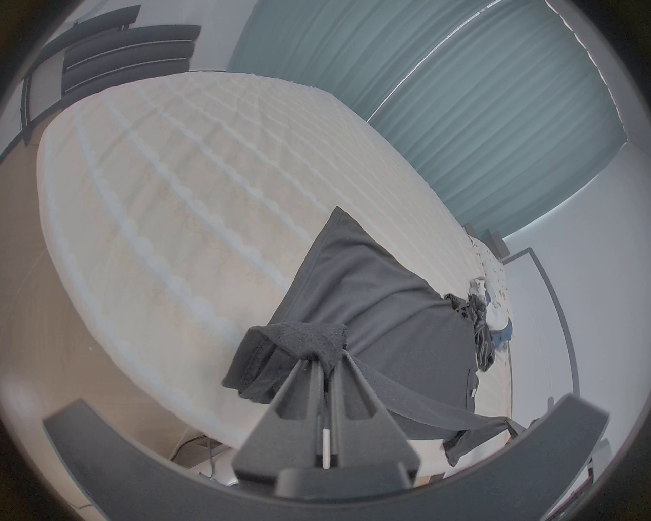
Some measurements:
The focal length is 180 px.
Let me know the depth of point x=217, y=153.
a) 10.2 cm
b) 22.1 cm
b
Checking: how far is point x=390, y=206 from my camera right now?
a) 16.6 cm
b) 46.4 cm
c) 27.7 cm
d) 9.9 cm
b
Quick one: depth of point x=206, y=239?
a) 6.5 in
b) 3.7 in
a
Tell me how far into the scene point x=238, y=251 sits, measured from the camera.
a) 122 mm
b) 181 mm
b
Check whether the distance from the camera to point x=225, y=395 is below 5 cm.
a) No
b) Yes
a
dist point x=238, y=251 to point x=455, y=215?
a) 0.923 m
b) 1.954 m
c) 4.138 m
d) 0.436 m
b
